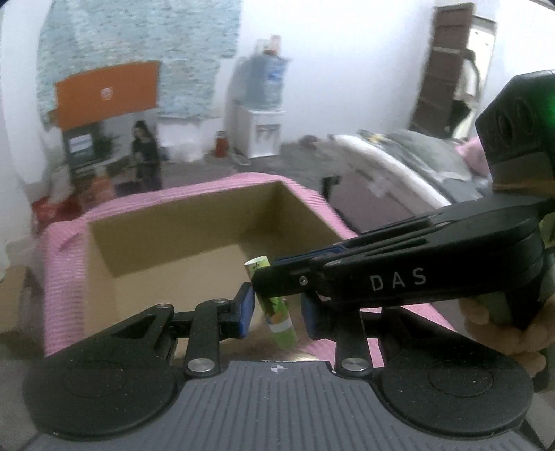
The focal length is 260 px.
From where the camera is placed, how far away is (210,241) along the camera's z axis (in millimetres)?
407

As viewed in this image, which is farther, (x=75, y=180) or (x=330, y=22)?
(x=330, y=22)

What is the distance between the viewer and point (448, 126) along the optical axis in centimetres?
215.4

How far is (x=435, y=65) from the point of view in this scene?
2079 millimetres

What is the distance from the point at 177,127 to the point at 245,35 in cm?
79.1

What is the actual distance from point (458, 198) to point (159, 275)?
75.5 centimetres

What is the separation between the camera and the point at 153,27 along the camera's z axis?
3.532ft

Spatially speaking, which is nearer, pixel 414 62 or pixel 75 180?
pixel 75 180

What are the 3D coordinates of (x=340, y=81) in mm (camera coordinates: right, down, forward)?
(543, -1302, 1966)

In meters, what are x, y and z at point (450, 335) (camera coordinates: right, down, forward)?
(0.056, 0.035, 0.067)

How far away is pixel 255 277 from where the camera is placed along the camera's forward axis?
0.146m

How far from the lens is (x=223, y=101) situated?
5.438 feet

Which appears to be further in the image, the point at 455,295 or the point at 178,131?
the point at 178,131

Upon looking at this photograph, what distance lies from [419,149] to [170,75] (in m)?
1.483

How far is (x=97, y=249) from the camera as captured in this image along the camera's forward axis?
11.51 inches

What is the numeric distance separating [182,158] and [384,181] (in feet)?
4.531

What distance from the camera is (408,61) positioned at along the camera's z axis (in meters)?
2.144
